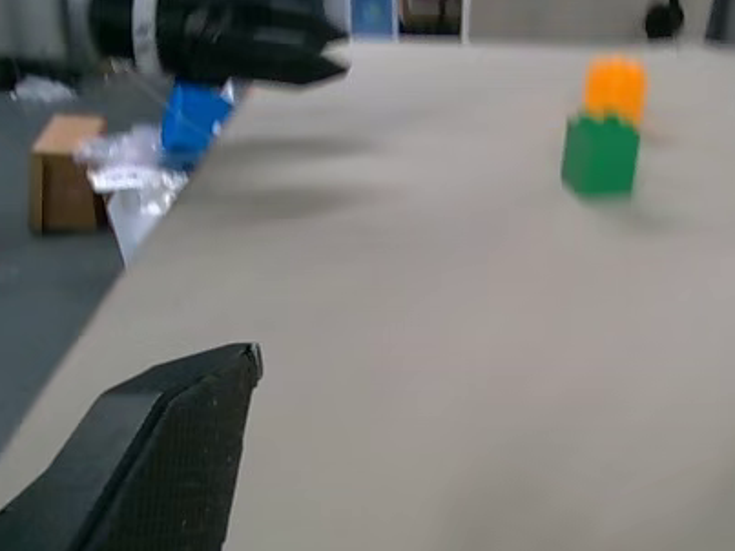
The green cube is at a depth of forty centimetres.
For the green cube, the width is four centimetres.
